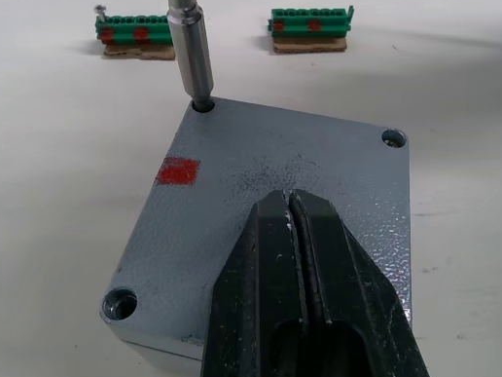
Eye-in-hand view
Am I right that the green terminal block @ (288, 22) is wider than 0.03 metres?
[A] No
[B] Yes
A
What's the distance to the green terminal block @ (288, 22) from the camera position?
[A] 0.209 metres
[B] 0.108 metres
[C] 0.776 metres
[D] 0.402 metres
A
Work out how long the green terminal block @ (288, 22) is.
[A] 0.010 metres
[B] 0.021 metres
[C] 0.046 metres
C
